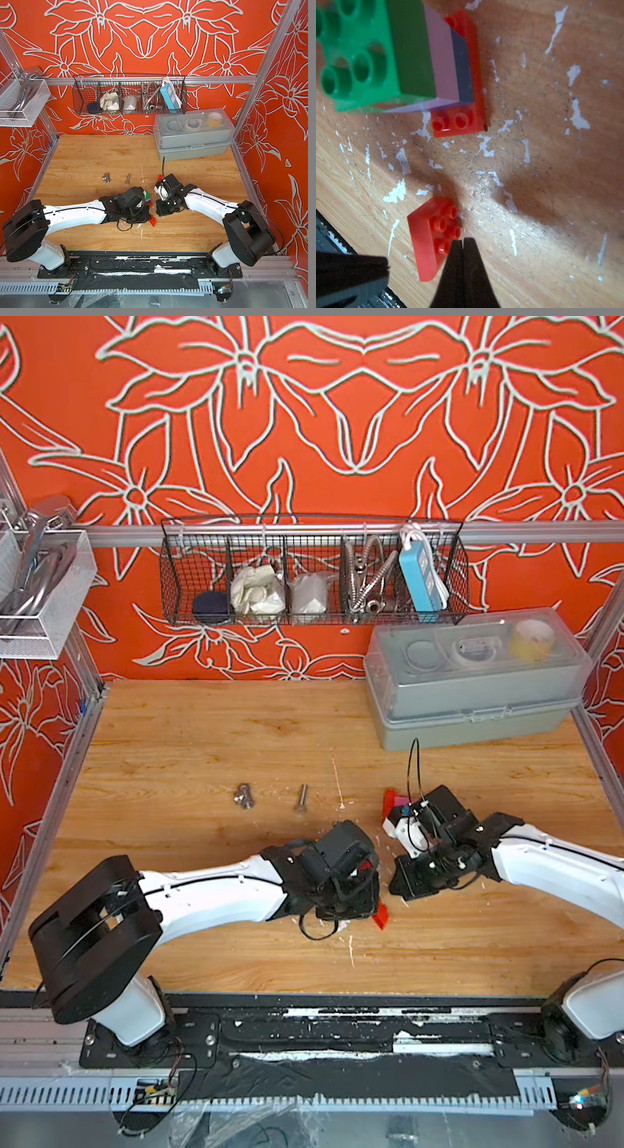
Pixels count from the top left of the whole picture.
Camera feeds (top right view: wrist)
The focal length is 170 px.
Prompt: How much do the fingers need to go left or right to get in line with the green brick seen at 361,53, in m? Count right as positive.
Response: -0.029

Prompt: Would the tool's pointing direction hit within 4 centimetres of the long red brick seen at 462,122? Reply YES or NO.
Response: NO

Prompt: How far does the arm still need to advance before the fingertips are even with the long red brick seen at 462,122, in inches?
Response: 1.4

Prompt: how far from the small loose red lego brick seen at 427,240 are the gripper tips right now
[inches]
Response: 1.3

